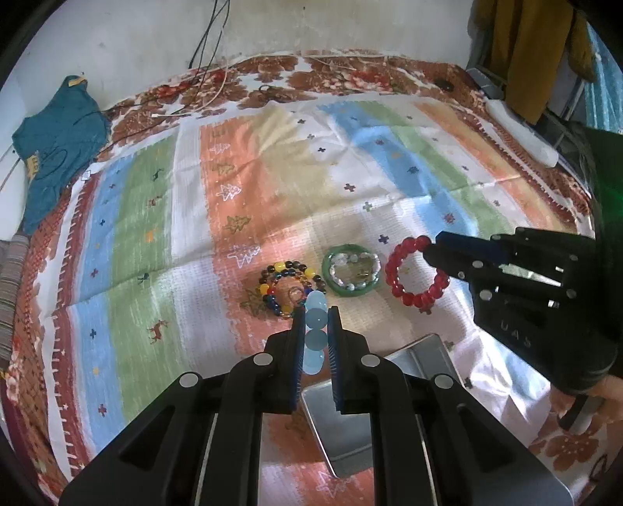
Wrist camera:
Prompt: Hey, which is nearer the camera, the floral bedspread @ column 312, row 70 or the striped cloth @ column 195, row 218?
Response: striped cloth

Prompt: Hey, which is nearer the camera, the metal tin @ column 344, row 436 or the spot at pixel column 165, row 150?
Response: metal tin @ column 344, row 436

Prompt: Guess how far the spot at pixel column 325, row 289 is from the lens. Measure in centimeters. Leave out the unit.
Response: 29.9

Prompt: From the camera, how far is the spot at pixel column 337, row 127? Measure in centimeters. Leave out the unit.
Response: 48.6

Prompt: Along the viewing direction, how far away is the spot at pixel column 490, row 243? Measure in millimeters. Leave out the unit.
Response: 131

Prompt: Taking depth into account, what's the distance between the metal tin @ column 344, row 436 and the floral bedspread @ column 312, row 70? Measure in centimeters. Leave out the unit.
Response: 94.4

